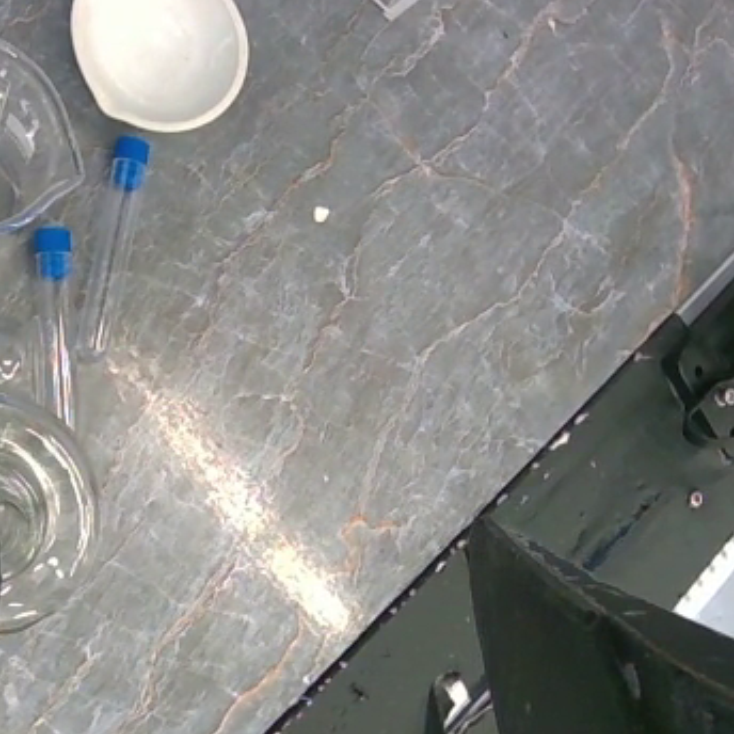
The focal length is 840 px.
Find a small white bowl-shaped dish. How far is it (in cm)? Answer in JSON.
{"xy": [161, 41], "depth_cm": 30.6}
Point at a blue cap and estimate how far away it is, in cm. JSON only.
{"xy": [133, 152], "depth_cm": 30.9}
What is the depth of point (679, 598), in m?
0.421
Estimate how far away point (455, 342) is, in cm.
37.3
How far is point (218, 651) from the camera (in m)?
0.335
